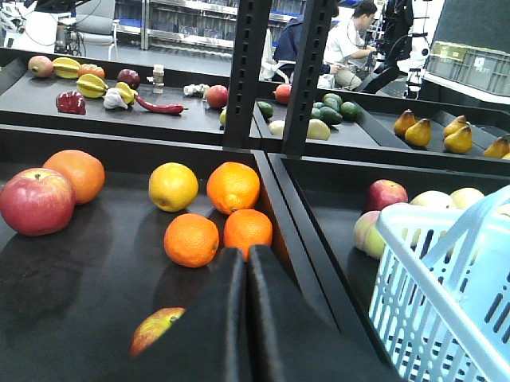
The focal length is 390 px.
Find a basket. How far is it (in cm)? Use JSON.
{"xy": [440, 312], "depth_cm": 32.0}
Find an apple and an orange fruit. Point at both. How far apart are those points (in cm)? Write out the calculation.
Apple: pixel (37, 199), depth ≈ 52.5 cm
Orange fruit: pixel (84, 170), depth ≈ 62.8 cm
Difference across the image ≈ 4.3 cm
Depth difference = 62.8 - 52.5 = 10.3 cm
Distance = sqrt(difference across the image^2 + depth difference^2) = sqrt(4.3^2 + 10.3^2) = 11.2 cm
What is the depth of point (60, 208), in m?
0.546
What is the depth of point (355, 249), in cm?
65.8
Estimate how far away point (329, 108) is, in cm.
133.5
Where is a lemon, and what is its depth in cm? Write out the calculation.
Position in the image: (172, 182)
Opposite edges: (155, 169), (190, 204)
Size in pixels = sqrt((190 - 155)^2 + (204 - 169)^2) = 49 px
Physical size ≈ 8.3 cm
Distance from the camera = focal length * physical size / size in pixels = 390 * 8.3 / 49 = 66.1 cm
